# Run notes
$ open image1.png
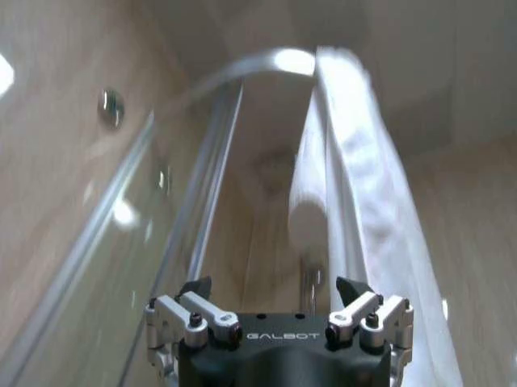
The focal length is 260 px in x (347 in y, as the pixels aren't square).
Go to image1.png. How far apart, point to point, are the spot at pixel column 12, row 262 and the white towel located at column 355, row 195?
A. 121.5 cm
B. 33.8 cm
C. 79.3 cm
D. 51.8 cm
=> C
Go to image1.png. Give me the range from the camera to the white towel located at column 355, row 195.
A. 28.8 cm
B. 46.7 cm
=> B
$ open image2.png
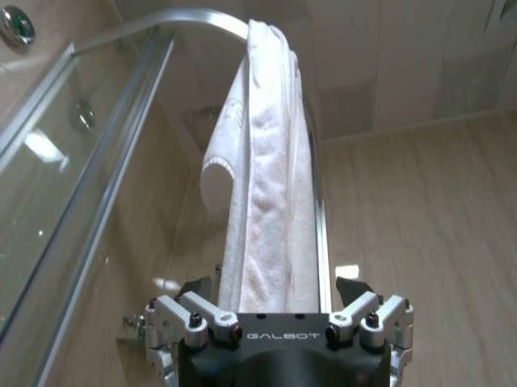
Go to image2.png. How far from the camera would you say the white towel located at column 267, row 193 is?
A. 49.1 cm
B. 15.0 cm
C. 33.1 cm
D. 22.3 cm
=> A
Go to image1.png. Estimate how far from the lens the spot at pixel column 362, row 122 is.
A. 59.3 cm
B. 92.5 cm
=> A
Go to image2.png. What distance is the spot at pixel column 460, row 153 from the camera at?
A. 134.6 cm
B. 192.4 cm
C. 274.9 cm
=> A
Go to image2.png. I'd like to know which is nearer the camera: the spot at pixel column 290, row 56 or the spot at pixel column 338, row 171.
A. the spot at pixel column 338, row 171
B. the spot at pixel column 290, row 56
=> B
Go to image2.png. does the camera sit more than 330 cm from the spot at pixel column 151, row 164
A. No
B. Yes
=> A
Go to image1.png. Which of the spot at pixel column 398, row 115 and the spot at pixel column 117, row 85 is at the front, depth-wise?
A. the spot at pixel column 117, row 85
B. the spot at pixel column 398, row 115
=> A
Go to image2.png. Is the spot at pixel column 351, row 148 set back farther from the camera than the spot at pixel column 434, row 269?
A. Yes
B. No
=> A
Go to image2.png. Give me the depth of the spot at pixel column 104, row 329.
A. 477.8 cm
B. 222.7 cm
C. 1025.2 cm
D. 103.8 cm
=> D
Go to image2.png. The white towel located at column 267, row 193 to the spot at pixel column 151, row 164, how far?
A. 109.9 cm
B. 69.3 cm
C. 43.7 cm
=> A
